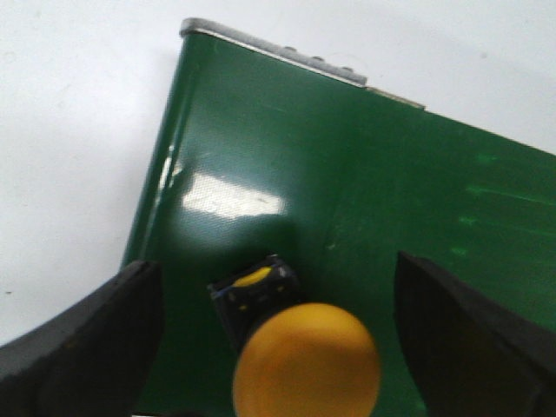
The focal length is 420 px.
1. What is the depth value of pixel x=301, y=306? Use inches. Round it.
5 in
2. Between pixel x=93, y=259 and pixel x=7, y=17, how far is it? Use inches. Round it.
5 in
3. Is it the case that pixel x=173, y=132 is closer to the camera than pixel x=93, y=259? (yes/no)
Yes
4. Say which is more distant from the camera: pixel x=12, y=266 or pixel x=139, y=221.
Pixel x=12, y=266
